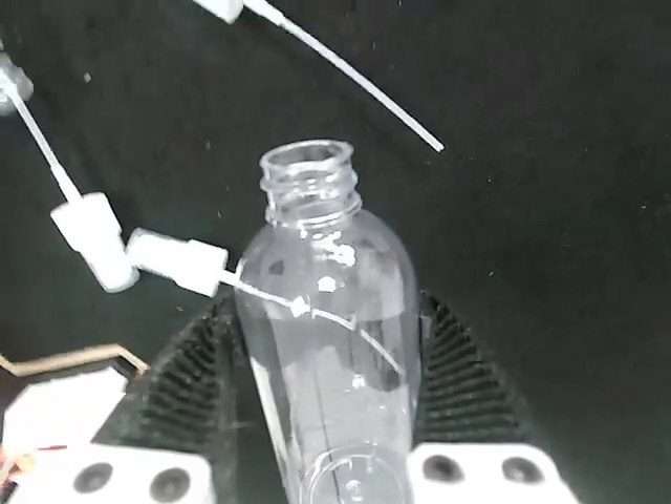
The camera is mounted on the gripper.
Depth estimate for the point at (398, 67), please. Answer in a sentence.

I'd estimate 8.0 in.

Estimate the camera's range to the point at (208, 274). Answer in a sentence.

The depth is 8.7 in.

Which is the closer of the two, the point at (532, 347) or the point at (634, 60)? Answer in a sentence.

The point at (634, 60) is closer.

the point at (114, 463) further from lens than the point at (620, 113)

no

